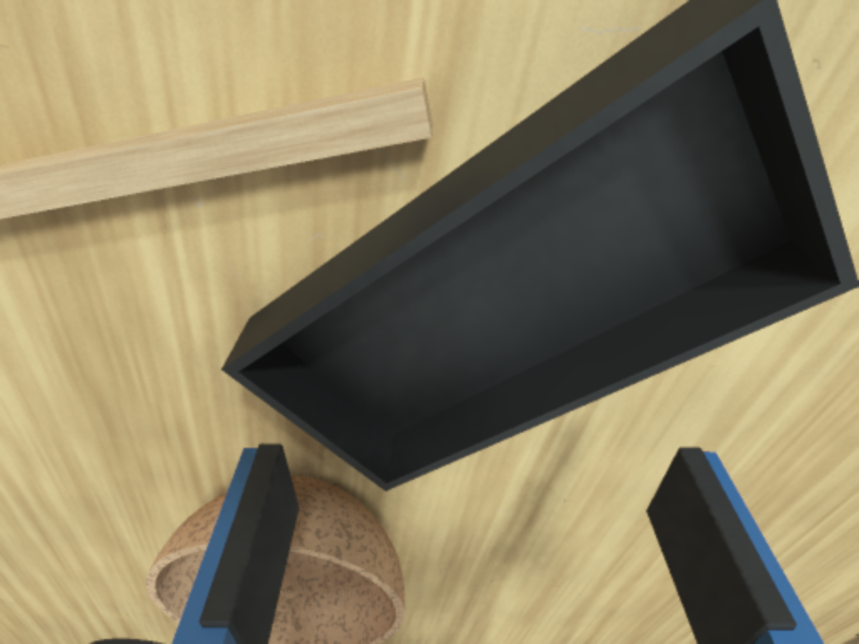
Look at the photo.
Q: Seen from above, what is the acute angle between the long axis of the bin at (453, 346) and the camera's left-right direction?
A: 37°
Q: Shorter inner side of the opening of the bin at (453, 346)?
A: 6.0 cm
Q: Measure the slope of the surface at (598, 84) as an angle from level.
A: 90°
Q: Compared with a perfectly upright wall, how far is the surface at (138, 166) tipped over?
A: 90°
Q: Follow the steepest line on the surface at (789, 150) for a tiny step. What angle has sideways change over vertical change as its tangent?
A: 0°
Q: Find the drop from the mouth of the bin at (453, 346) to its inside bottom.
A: 1.9 cm
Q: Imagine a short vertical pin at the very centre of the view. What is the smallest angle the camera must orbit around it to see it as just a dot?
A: 38°
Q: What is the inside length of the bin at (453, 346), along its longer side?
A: 12.8 cm
